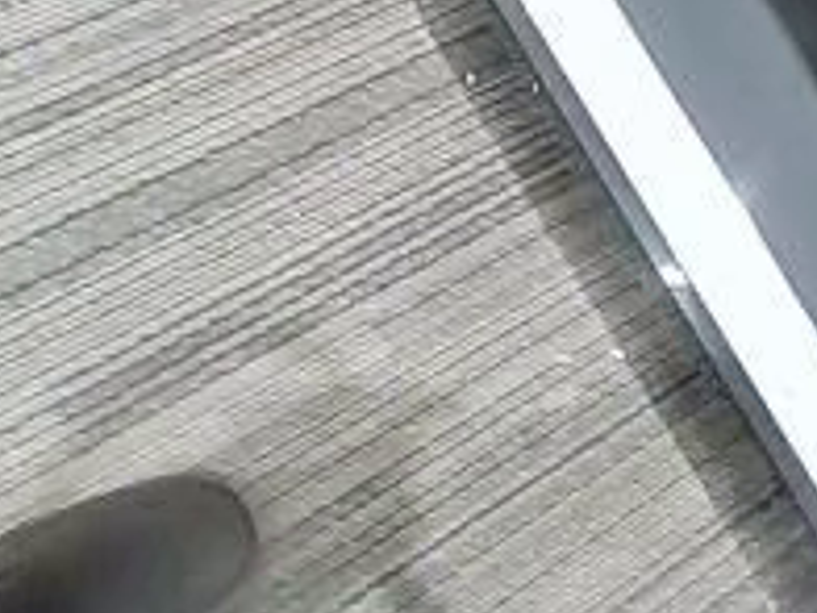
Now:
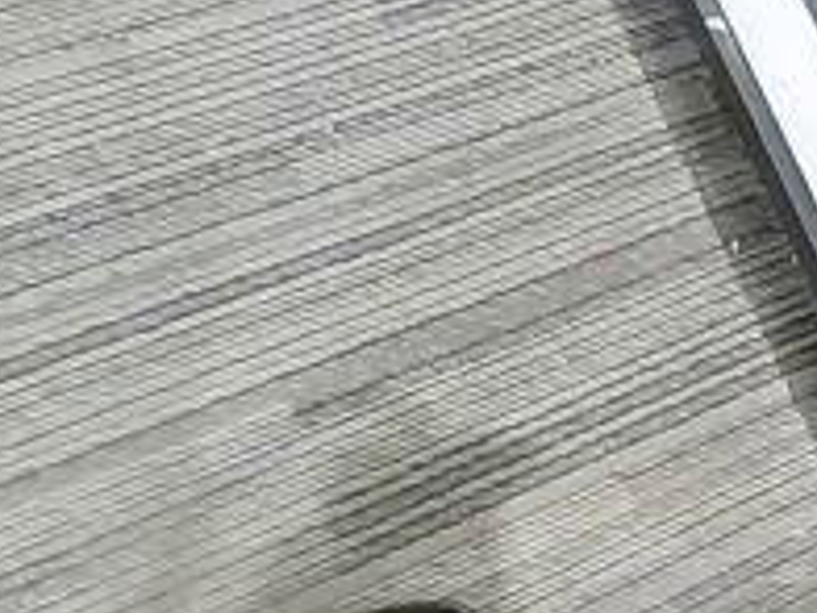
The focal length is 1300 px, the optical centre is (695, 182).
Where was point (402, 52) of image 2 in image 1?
out of view
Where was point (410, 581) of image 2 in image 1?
[152, 455]
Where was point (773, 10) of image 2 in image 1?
out of view
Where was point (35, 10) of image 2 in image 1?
out of view
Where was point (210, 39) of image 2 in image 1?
out of view
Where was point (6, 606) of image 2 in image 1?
out of view
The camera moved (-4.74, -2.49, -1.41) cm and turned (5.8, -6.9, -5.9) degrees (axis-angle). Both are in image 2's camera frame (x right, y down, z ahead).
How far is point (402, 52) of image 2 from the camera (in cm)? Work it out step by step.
Match in image 1: out of view, so can't triangulate
Estimated depth ≈ 60.7 cm
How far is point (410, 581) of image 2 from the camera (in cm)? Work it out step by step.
Match in image 1: (152, 455)
Lens distortion: small
Corrected for the turn = (152, 455) rotated by (-5.8, 6.9, 5.9) degrees = (286, 532)
Shift in x = 286 - 410 = -124 px
Pixels from centre = 286 - 695 = -409 px
Depth = (focal length · move right - pixels from centre · move ahead) / shift = (1300 · (-4.74) - (-409) · (-1.41)) / (-124) = (-6162 - 576.69) / (-124) = -6738.69 / (-124) = 54.3 cm
